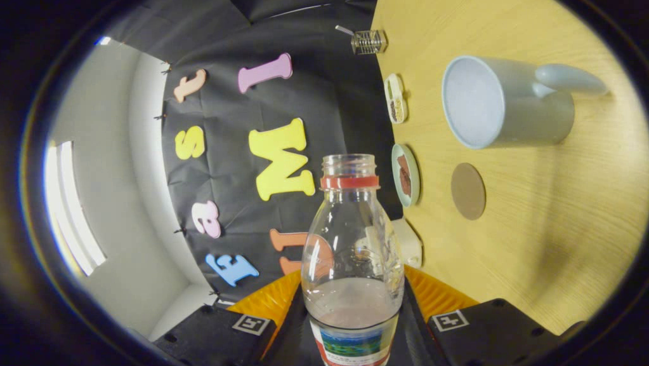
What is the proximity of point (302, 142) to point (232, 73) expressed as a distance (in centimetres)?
59.3

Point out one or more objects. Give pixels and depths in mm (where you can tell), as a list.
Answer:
- grey cup [503,110]: 69 mm
- clear plastic bottle [352,265]
- wooden tabletop [541,234]
- round brown coaster [468,190]: 251 mm

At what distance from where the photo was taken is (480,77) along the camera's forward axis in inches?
3.10

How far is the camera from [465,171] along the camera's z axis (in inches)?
9.89

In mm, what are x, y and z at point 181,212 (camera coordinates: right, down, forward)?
(-939, 211, 1102)

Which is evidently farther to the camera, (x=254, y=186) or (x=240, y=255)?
(x=240, y=255)

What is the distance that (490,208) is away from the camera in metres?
0.202

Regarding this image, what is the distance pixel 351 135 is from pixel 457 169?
53.3 centimetres

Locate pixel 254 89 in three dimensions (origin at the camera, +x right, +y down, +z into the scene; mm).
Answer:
(-335, -482, 827)

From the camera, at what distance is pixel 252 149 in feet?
2.902

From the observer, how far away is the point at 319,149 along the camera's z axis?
80.9cm

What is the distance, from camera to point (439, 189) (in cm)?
36.5

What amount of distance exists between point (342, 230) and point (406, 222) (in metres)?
0.652

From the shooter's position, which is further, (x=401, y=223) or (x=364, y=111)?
(x=364, y=111)

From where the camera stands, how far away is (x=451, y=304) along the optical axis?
69 mm

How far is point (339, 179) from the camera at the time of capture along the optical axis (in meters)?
0.100

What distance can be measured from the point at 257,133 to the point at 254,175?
21.0 cm
